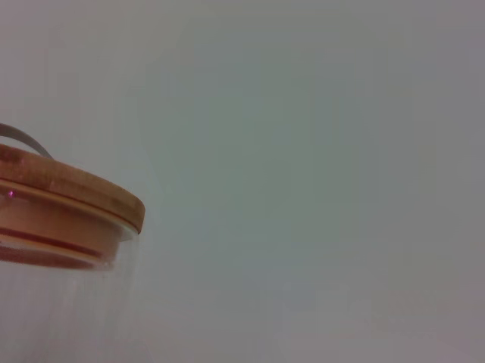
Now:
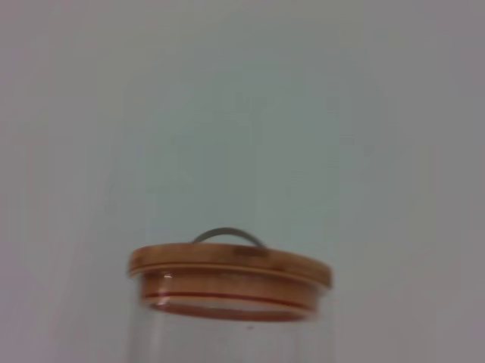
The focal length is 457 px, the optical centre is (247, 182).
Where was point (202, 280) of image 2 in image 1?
out of view
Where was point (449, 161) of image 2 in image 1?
[321, 100]
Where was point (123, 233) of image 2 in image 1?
out of view
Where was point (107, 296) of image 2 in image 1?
out of view
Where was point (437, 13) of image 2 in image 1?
out of view
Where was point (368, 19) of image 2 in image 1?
out of view
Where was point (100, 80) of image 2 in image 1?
out of view
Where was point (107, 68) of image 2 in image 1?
out of view
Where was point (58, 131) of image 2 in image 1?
out of view
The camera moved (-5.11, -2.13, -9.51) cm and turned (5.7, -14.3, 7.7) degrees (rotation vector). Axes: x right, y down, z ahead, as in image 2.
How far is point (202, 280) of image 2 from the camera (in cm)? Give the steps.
Match in image 1: out of view, so can't triangulate
Depth ≈ 27.8 cm
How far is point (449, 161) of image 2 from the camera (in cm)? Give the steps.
Match in image 1: (321, 100)
Lens distortion: small
Corrected for the turn = (321, 100) rotated by (-5.7, 14.3, -7.7) degrees = (434, 125)
Disparity in y = 125 - 161 = -36 px
Pixels from centre = 125 - 182 = -57 px
Depth = (focal length × move down - pixels from centre × move ahead) / disparity = (457 × (-2.13) - (-57) × (-9.51)) / (-36) = (-973.41 - 542.07) / (-36) = -1515.48 / (-36) = 42.1 cm
